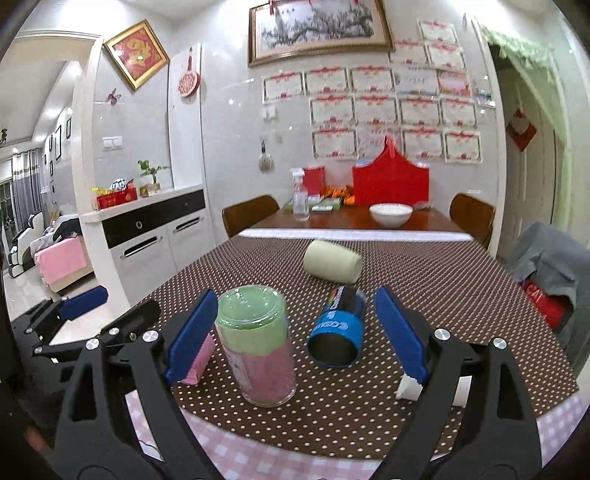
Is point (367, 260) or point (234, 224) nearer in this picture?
point (367, 260)

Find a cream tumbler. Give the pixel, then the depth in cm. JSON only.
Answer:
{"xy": [332, 262], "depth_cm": 44.1}

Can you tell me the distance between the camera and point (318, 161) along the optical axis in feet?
4.466

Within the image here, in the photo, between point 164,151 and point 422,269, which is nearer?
point 422,269

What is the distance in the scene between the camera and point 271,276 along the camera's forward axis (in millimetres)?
513

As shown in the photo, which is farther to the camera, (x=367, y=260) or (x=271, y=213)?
(x=271, y=213)

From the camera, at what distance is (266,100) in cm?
133.3

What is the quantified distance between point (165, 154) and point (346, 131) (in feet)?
4.643

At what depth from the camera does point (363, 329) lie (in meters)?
0.267

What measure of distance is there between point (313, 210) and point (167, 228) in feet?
3.039

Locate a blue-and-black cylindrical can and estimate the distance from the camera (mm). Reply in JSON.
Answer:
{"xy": [337, 332], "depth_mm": 239}

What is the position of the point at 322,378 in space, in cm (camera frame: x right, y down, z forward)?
(3.2, 18.7, 23.9)

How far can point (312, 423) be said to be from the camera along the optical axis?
174mm

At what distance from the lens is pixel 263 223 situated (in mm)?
968

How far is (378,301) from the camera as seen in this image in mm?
106

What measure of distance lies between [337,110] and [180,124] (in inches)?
48.08

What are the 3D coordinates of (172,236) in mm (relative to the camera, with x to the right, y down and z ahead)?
(-804, 54, 1334)

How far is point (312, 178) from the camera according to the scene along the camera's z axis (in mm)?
1275

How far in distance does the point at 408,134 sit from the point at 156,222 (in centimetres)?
159.7
